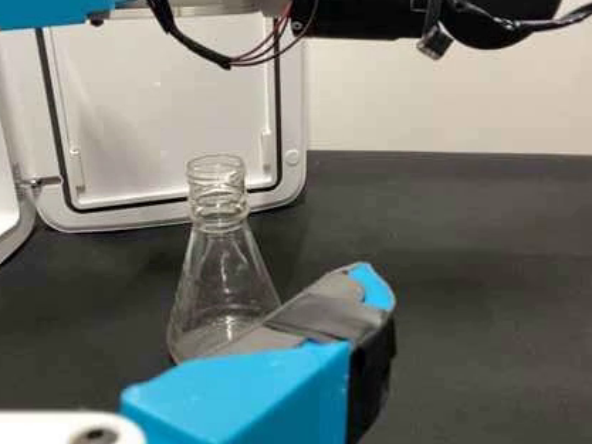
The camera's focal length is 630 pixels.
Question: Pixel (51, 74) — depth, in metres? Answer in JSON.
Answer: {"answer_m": 0.549}

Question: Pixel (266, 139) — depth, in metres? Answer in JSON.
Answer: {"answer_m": 0.634}

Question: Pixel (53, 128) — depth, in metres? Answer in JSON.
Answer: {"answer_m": 0.565}

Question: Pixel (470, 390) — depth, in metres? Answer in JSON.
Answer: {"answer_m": 0.390}

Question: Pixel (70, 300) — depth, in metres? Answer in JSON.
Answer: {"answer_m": 0.495}

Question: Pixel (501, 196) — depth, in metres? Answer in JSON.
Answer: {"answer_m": 0.680}

